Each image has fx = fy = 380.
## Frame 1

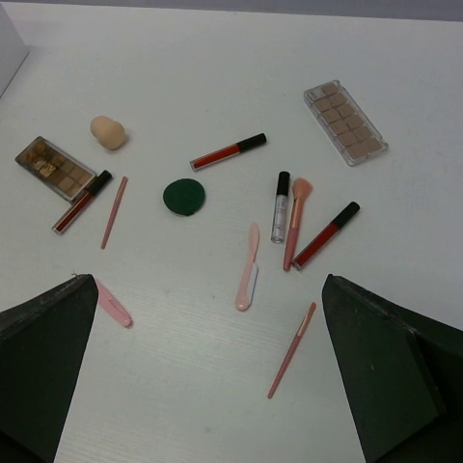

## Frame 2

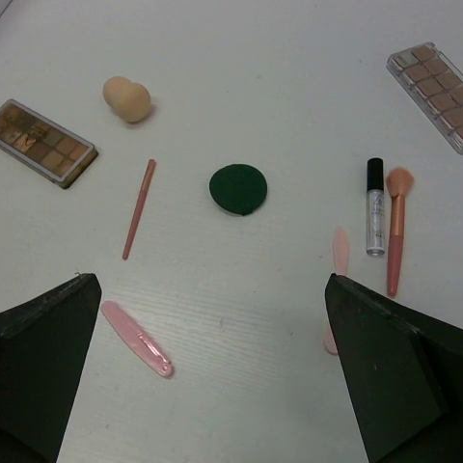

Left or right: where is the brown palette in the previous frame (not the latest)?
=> left
